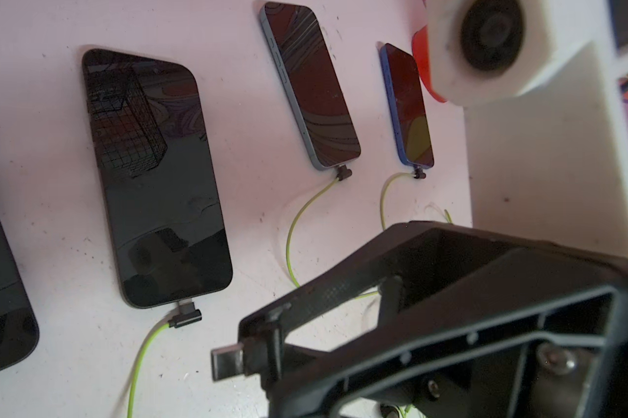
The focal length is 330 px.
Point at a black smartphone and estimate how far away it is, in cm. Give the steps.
Position in the image: (401, 73)
Edge pixels: (396, 48), (417, 166)
Size in the image = sqrt((417 - 396)**2 + (166 - 48)**2) = 120 px
True size ~ 14.9 cm
Depth = focal length * true size / size in the image = 330 * 14.9 / 120 = 41.0 cm
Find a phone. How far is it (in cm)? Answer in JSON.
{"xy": [289, 22], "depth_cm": 30.6}
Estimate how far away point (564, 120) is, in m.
0.092
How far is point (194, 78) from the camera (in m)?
0.235
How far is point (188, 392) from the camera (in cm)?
19.9
